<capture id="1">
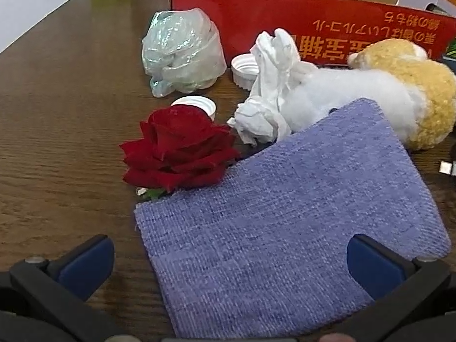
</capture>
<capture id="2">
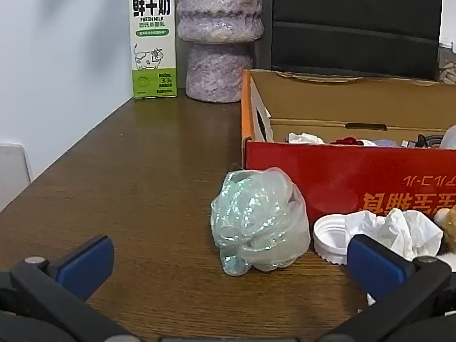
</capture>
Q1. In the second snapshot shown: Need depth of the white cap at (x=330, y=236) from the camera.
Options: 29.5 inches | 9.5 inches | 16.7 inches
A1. 9.5 inches

